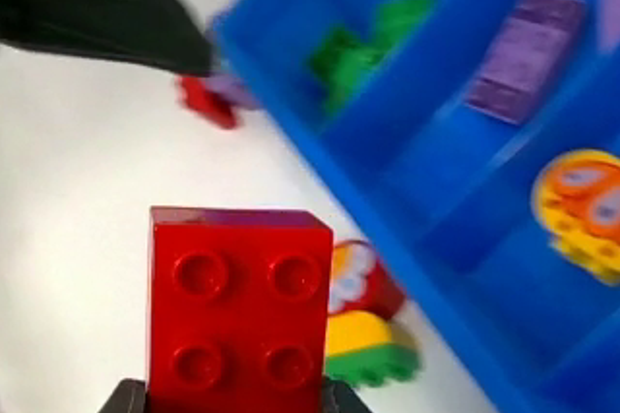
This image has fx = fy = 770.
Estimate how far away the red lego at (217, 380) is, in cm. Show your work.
True span ≈ 3.0 cm
Edges: (150, 379), (321, 384)
Span in pixels = √((321 - 150)² + (384 - 379)²) = 171 px
Distance from the camera = focal length · true span / span in pixels = 770 · 3.0 / 171 = 13.5 cm
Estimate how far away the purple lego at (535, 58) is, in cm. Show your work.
True span ≈ 3.5 cm
Edges: (497, 37), (558, 71)
Span in pixels = √((558 - 497)² + (71 - 37)²) = 70 px
Distance from the camera = focal length · true span / span in pixels = 770 · 3.5 / 70 = 38.5 cm
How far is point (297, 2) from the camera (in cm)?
41.6
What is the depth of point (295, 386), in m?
0.134
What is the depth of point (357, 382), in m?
0.389
